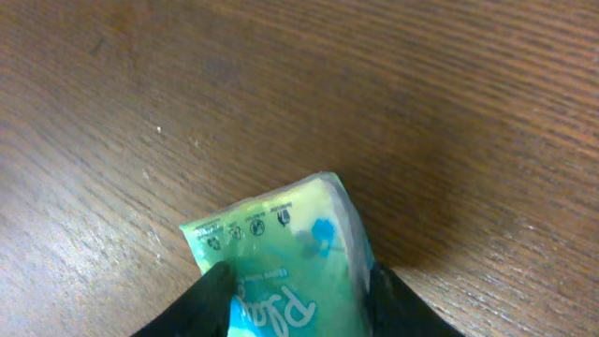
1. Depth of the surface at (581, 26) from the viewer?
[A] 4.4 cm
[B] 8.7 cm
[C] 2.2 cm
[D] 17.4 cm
B
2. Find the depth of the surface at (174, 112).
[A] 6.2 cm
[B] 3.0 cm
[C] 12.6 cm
C
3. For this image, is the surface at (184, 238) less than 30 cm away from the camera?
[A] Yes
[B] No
A
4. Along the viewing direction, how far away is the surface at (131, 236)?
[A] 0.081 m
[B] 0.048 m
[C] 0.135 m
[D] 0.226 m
C
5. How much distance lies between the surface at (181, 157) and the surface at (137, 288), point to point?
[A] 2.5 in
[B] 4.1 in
A
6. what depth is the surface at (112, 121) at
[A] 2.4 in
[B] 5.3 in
B
